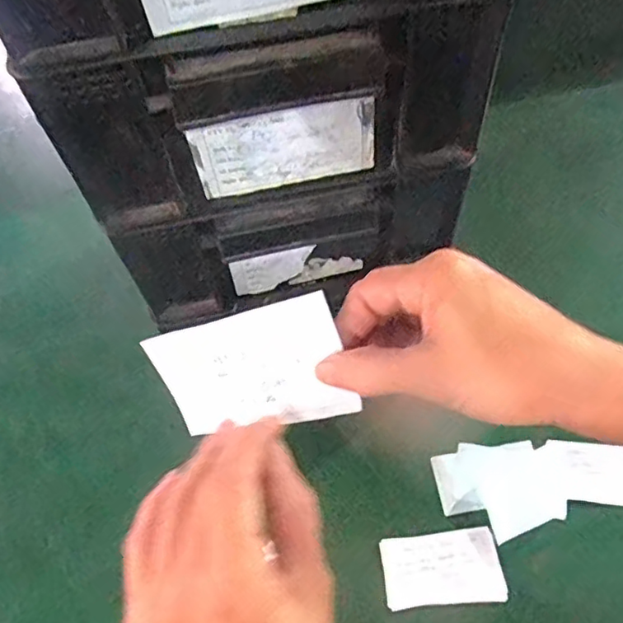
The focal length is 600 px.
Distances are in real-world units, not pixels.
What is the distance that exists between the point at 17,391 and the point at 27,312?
101 mm

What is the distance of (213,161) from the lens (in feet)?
1.131

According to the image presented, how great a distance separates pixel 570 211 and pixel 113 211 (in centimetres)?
79.8

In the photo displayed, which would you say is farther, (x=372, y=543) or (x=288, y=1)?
(x=372, y=543)

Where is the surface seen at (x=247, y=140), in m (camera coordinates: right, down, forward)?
(-0.036, -0.097, 0.337)

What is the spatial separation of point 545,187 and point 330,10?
2.466ft

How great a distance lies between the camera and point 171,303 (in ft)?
1.471

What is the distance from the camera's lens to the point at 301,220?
395 mm

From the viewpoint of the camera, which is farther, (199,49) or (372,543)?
(372,543)

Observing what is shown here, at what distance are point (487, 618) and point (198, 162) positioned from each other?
1.515ft

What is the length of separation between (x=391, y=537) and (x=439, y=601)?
6.9cm

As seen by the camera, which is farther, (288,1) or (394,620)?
(394,620)

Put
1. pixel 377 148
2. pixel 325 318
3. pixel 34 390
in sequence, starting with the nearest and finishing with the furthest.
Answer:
pixel 325 318, pixel 377 148, pixel 34 390

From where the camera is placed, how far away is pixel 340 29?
292 millimetres

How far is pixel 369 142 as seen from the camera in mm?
357

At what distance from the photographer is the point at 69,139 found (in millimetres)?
309

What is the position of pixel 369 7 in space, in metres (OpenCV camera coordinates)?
(0.028, -0.147, 0.288)

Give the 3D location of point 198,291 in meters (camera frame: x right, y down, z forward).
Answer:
(-0.084, -0.015, 0.444)

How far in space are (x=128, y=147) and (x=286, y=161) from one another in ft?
0.295

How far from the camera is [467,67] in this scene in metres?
0.324

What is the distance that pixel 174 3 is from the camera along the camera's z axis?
0.271m

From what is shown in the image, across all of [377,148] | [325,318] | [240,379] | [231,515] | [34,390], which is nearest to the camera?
[231,515]

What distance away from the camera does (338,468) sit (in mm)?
603
